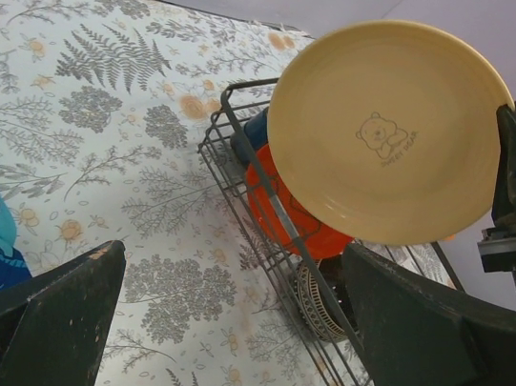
**which way to nudge the arm for the yellow-orange plate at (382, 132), left or right**
Going by the photo, right.

**Along the approach direction, how far is the yellow-orange plate past the fingertips in centimeters?**
Around 17 centimeters forward.

